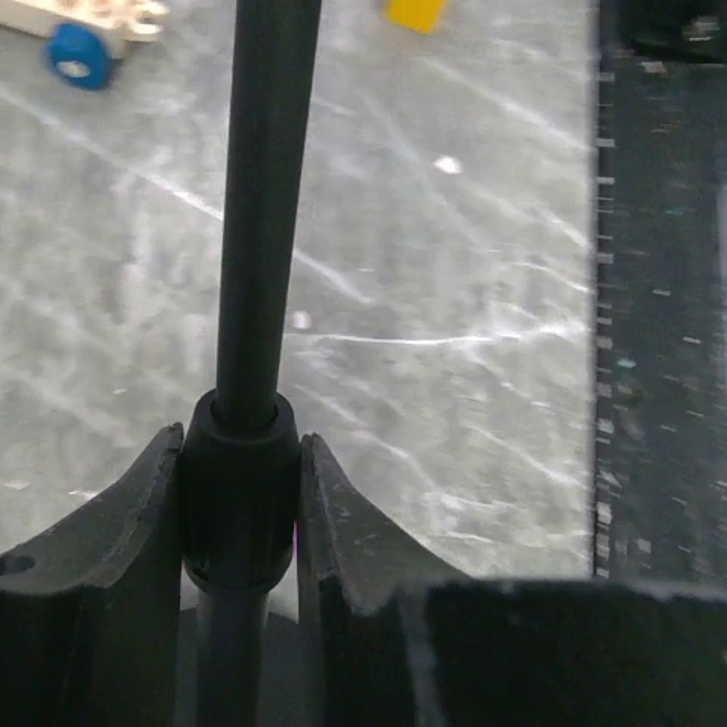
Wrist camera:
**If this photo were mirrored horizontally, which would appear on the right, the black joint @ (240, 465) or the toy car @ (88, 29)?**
the toy car

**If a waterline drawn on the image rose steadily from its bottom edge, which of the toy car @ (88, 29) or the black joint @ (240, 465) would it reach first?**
the black joint

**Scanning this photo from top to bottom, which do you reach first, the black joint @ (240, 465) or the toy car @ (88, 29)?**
the toy car

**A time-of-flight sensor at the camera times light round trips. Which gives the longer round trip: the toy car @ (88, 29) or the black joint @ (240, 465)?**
the toy car

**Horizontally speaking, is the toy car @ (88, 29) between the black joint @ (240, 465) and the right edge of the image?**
no

